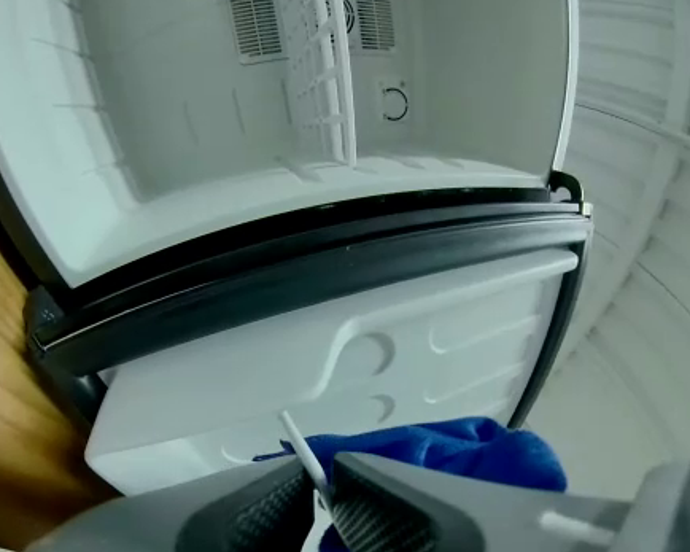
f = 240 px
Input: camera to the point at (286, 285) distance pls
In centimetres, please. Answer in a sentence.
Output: The point at (286, 285) appears at a camera distance of 11 cm.
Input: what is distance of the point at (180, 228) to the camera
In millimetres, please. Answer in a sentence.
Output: The z-distance from the camera to the point at (180, 228) is 119 mm.
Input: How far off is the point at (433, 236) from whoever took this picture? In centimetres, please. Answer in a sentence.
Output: Looking through the camera, the point at (433, 236) is about 14 cm away.
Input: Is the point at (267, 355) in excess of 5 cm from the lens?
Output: yes
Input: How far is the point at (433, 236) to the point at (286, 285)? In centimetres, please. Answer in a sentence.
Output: The distance from the point at (433, 236) to the point at (286, 285) is 8 cm.
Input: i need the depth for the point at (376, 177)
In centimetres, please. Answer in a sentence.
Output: Looking through the camera, the point at (376, 177) is about 17 cm away.
